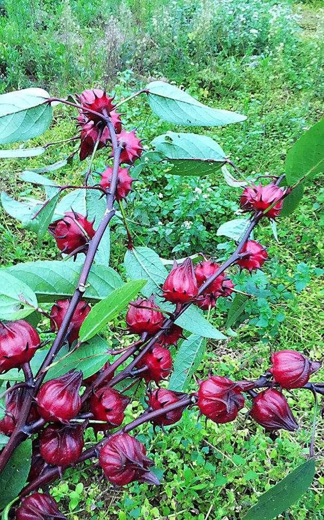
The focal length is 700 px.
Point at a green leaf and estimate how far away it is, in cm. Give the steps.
Position in the image: (65, 279)
Opposite edges: (0, 274), (122, 284)
Size in pixels = √((122 - 0)² + (284 - 274)²) = 122 px
Actual size ≈ 9.2 cm
Depth = focal length × actual size / size in pixels = 700 × 9.2 / 122 = 52.8 cm
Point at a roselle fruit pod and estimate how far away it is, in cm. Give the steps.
Position in the image: (125, 460)
Opposite edges: (104, 444), (158, 483)
Size in pixels = √((158 - 104)² + (483 - 444)²) = 67 px
Actual size ≈ 4.7 cm
Depth = focal length × actual size / size in pixels = 700 × 4.7 / 67 = 49.1 cm
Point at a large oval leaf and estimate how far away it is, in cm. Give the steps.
Position in the image: (186, 107)
Opposite edges: (148, 95), (244, 120)
Size in pixels = √((244 - 148)² + (120 - 95)²) = 99 px
Actual size ≈ 9.1 cm
Depth = focal length × actual size / size in pixels = 700 × 9.1 / 99 = 64.3 cm
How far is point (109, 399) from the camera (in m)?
0.489
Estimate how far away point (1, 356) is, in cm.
45.9
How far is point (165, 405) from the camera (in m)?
0.513
